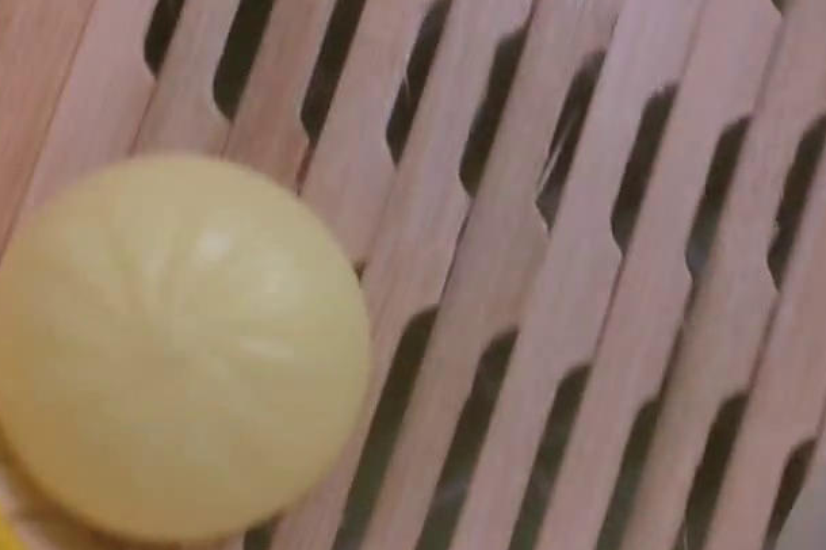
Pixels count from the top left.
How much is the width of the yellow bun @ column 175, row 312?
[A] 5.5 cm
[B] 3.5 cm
[A]
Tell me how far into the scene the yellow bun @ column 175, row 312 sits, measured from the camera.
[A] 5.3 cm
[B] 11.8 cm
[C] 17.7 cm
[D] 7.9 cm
[C]
